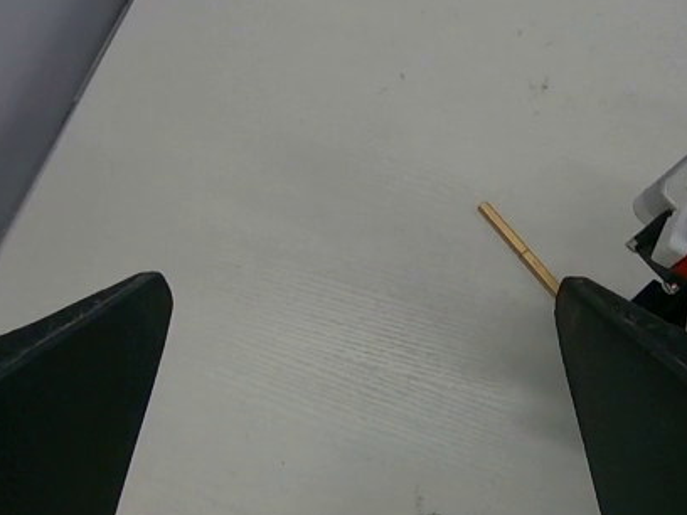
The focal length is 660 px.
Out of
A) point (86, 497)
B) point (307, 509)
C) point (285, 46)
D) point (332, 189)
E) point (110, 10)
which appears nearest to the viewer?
point (86, 497)

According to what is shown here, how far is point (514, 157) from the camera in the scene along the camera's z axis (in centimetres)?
40.6

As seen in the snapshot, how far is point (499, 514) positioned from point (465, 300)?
115 millimetres

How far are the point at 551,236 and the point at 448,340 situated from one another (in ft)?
0.29

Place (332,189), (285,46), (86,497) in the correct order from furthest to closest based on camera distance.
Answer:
(285,46)
(332,189)
(86,497)

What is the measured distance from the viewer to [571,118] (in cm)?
41.2

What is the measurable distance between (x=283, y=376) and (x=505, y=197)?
0.557ft

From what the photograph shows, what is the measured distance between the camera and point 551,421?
0.36 meters

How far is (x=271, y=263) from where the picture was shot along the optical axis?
39.4cm

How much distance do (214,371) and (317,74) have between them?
0.20 meters

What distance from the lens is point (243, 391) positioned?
0.37 meters

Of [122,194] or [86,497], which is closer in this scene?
[86,497]

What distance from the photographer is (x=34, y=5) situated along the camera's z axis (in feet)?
1.44

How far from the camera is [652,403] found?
0.317ft

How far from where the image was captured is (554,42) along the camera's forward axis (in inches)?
16.90

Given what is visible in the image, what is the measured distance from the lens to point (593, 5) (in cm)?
43.7

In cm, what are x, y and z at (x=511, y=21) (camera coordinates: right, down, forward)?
(11.5, -16.3, 43.5)

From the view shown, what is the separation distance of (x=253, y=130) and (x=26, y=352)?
13.14 inches

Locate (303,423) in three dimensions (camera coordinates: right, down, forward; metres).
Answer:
(-0.021, 0.090, 0.368)

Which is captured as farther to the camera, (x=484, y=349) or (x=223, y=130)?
(x=223, y=130)

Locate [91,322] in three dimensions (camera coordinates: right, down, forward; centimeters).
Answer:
(-4.3, 1.1, 11.6)

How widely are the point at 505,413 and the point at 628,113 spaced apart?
8.24 inches

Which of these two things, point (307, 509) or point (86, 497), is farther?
point (307, 509)
